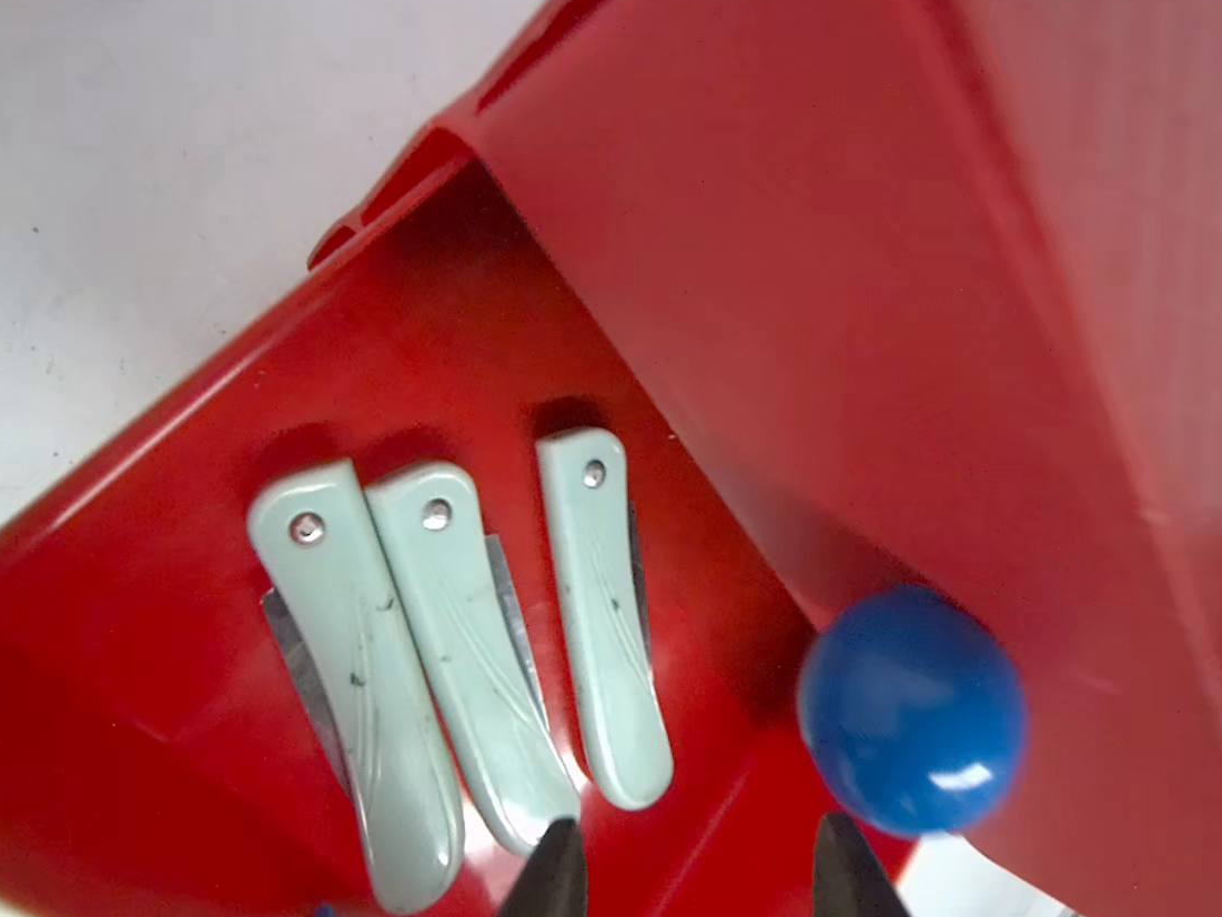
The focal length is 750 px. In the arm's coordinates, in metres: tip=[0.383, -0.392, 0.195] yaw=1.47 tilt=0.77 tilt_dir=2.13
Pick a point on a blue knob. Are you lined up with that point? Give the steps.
Blue knob: at (910, 711)
Spot straight below the gripper: (427, 659)
Offset right in the picture ≈ 0.025 m
Offset up in the picture ≈ 0.016 m (as if seen from straight overhead; perspective puts the point's pixel below the landing spot)
Picture right, in the arm's axes = (cos(yaw), sin(yaw)) = (cos(1.47), sin(1.47)) = (0.101, 0.995)
Picture up, in the arm's axes = (-sin(yaw), cos(yaw)) = (-0.995, 0.101)
Move = offset right × picture right + offset up × picture up = 0.025 × (0.101, 0.995) + 0.016 × (-0.995, 0.101) = (-0.013, 0.026) m
Goal = tip + move = (0.383, -0.392) + (-0.013, 0.026) = (0.370, -0.366) m
Length of the move = √((-0.013)² + 0.026²) = 0.029 m
Lined up (within 0.02 m)? 0.029 ≥ 0.02, so no
